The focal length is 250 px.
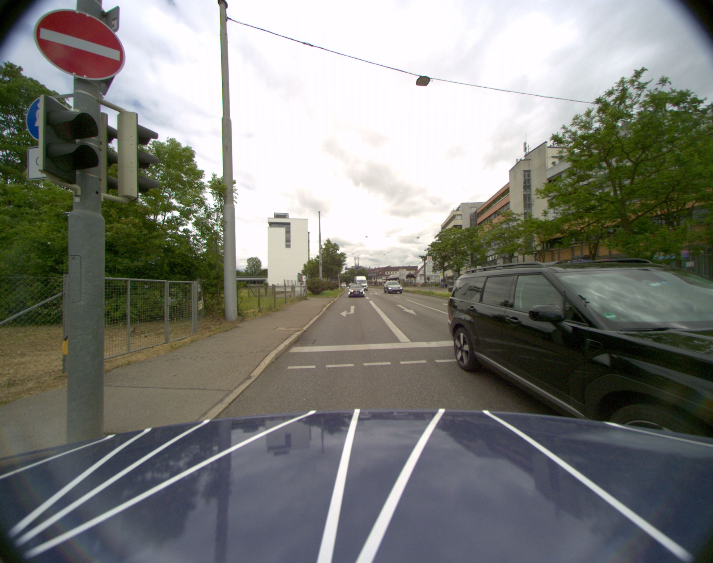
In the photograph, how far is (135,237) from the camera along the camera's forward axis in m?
7.06

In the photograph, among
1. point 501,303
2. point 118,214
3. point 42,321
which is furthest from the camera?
point 42,321

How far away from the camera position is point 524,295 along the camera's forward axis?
4.49 meters

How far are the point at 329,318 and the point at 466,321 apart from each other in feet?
28.7

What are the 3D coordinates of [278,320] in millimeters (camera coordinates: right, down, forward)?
(-3405, 1539, 10709)

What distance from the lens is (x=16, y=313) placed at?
269 inches

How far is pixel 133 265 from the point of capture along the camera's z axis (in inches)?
303

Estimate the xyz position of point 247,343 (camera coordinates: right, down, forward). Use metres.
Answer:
(-2.96, 1.58, 6.71)

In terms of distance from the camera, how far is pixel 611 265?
3047 cm

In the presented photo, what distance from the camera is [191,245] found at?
28.1ft

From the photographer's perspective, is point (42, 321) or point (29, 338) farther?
point (42, 321)

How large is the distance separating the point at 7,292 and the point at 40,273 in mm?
782

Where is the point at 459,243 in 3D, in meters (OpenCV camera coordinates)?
(19.90, -7.91, 49.05)

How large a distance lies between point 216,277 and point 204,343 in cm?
342

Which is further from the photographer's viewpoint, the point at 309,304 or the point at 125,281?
the point at 309,304

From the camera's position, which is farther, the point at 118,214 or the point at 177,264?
the point at 177,264

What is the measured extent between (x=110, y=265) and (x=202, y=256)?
7.87 feet

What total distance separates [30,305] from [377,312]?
12261mm

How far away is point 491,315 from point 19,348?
9688mm

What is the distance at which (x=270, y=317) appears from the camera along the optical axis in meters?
11.5

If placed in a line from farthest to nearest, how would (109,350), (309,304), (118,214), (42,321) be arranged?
(309,304)
(42,321)
(109,350)
(118,214)

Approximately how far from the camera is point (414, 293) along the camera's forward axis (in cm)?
3059

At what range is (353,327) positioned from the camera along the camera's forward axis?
9365 mm
